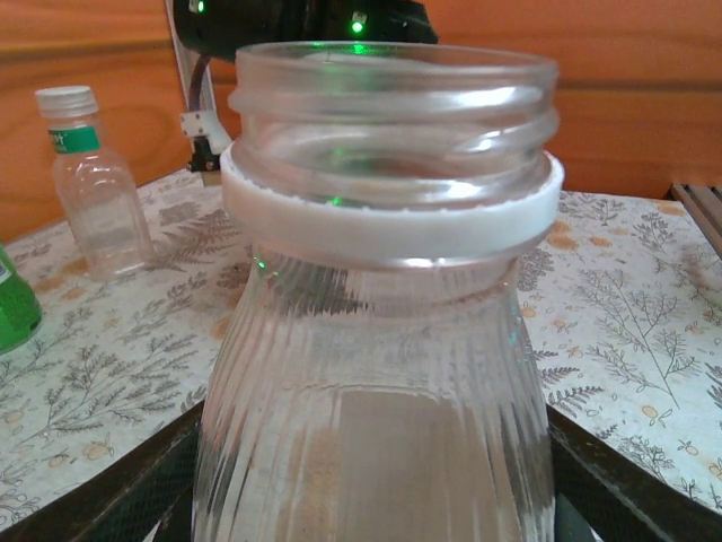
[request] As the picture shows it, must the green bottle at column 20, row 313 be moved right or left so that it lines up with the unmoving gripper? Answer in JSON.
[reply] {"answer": "right"}
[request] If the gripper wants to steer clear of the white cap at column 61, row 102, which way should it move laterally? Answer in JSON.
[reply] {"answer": "right"}
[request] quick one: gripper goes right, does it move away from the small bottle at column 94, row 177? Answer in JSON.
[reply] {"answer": true}
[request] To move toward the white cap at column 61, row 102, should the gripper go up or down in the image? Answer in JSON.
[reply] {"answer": "up"}
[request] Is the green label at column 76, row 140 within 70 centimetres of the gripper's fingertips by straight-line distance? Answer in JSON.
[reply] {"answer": true}
